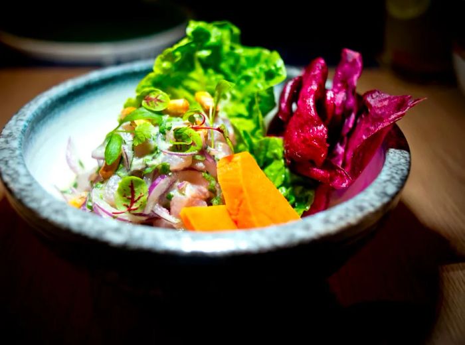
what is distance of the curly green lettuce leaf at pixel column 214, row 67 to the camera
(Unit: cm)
The camera is 36.2 centimeters from the curly green lettuce leaf at pixel column 214, row 67.
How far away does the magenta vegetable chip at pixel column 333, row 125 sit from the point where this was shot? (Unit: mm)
Somewhere near 328 millimeters.
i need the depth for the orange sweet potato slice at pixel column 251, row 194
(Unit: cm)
Close to 27.3 centimeters.
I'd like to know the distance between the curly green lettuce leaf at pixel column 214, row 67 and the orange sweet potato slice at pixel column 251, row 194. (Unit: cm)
Roughly 11.3 centimeters.
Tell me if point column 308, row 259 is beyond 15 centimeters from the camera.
Yes.
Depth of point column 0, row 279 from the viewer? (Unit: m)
Point column 0, row 279 sits about 0.309 meters away.
